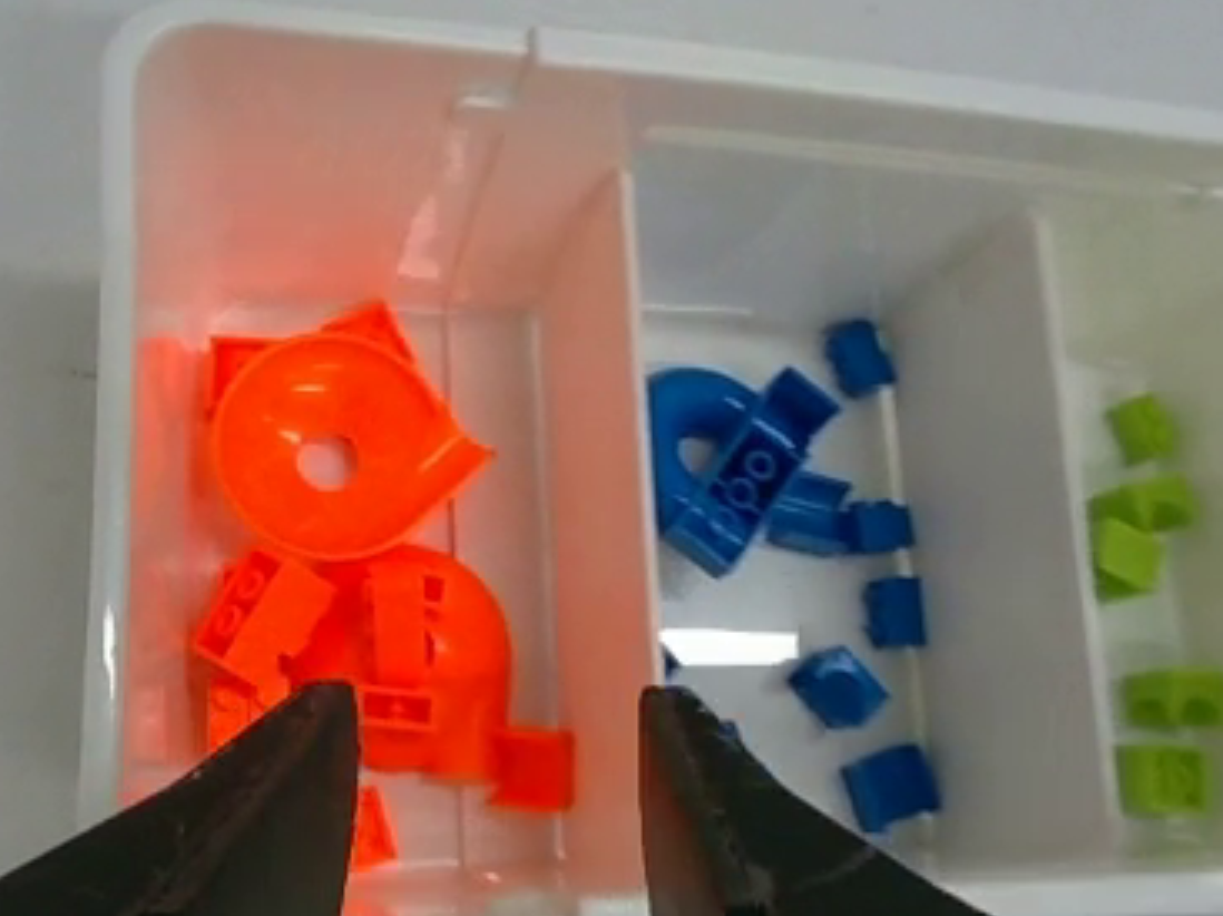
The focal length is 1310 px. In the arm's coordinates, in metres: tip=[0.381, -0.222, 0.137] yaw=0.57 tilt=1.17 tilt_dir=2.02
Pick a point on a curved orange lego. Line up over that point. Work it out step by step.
Curved orange lego: at (302, 392)
Spot straight below the gripper: (375, 808)
Gap right in the image ≈ -0.020 m
Gap up in the image ≈ 0.080 m
Image right, in the arm's axes = (cos(yaw), sin(yaw)) = (cos(0.57), sin(0.57)) = (0.842, 0.540)
Image up, in the arm's axes = (-sin(yaw), cos(yaw)) = (-0.540, 0.842)
Move = gap right × image right + gap up × image up = -0.020 × (0.842, 0.540) + 0.080 × (-0.540, 0.842) = (-0.060, 0.057) m
New position = tip + move = (0.381, -0.222) + (-0.060, 0.057) = (0.321, -0.165) m
Distance to move = √((-0.060)² + 0.057²) = 0.083 m
Lined up already (within 0.02 m)? 0.083 ≥ 0.02, so no
